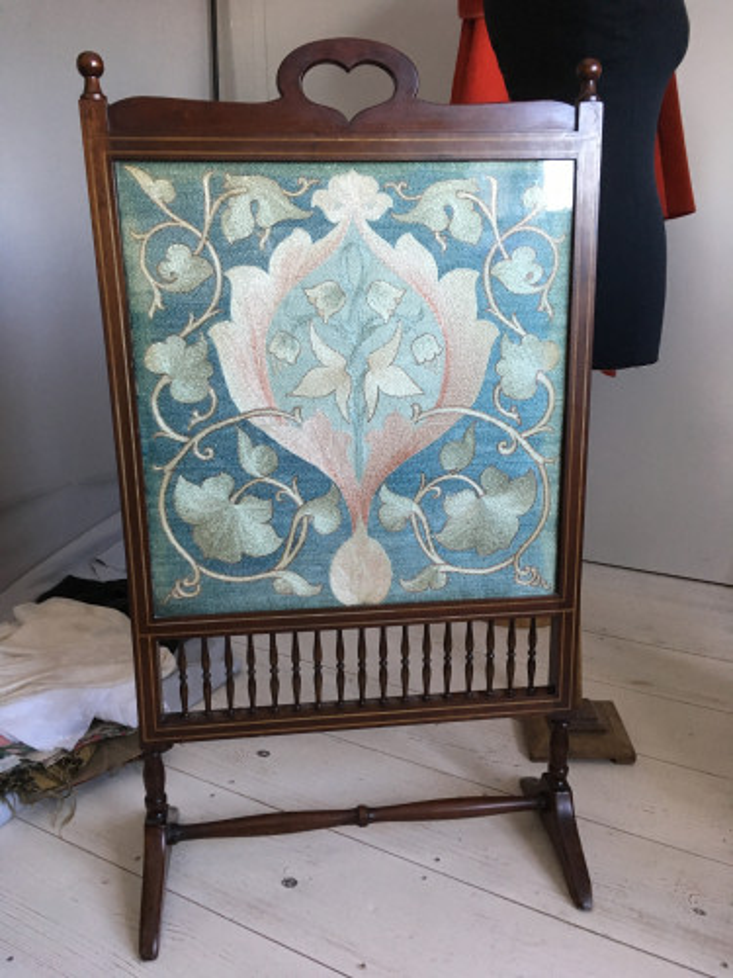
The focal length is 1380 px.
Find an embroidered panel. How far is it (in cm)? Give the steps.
Pixel: (346, 380)
Edges: (339, 603), (358, 165)
Span in the image = √((358 - 339)² + (603 - 165)²) = 438 px
True span ≈ 49.4 cm
Distance = focal length × true span / span in the image = 1380 × 49.4 / 438 = 155.6 cm
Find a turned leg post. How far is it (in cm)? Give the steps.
Pixel: (153, 853)
Edges: (151, 959), (157, 752)
Span in the image = √((157 - 151)² + (959 - 752)²) = 207 px
True span ≈ 25.6 cm
Distance = focal length × true span / span in the image = 1380 × 25.6 / 207 = 170.7 cm
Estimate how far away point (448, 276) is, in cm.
154.3
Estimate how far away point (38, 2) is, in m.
2.418
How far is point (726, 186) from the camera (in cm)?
243.1
